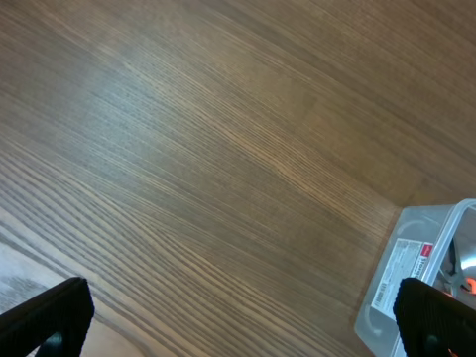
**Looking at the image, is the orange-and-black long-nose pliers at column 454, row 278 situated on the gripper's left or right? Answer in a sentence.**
It's right for the orange-and-black long-nose pliers at column 454, row 278.

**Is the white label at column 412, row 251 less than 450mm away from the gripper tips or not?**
Yes

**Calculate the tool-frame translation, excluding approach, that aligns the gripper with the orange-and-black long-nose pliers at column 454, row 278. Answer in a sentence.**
Go 245mm to the right and 197mm down.

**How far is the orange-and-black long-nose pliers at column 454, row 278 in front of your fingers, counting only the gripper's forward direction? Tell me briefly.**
Still 216mm.

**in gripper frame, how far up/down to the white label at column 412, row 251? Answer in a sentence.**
Shift 135mm down.

